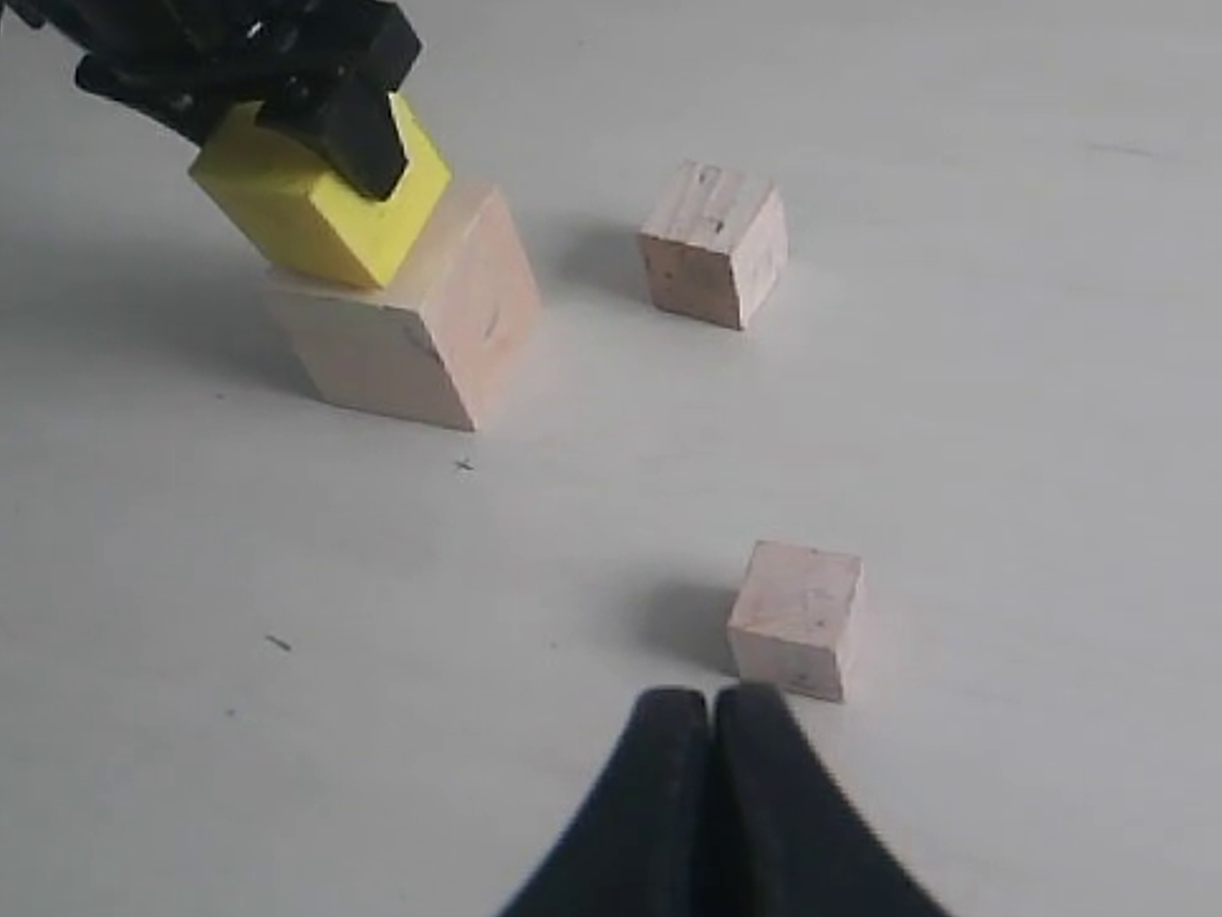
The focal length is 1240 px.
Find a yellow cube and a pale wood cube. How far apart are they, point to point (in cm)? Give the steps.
Yellow cube: at (276, 190), depth ≈ 45.8 cm
Pale wood cube: at (713, 241), depth ≈ 53.8 cm
Difference across the image ≈ 16.1 cm
Depth difference = 53.8 − 45.8 = 8.0 cm
Total distance = √(difference across the image² + depth difference²) = √(16.1² + 8.0²) = 18.0 cm
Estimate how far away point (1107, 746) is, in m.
0.424
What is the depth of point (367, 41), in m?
0.420
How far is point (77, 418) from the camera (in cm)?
60.5
